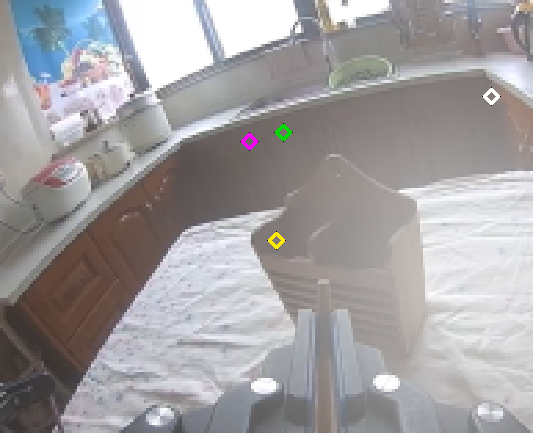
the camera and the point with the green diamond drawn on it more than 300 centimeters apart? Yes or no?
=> No.
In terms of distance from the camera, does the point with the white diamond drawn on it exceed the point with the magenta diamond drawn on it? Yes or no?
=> No.
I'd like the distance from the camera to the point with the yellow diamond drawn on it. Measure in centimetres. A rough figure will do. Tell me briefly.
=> Around 35 centimeters.
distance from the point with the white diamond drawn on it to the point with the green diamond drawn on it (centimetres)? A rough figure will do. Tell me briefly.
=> I'd say 89 centimeters.
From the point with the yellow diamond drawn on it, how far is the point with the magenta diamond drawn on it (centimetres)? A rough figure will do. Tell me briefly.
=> They're about 125 centimeters apart.
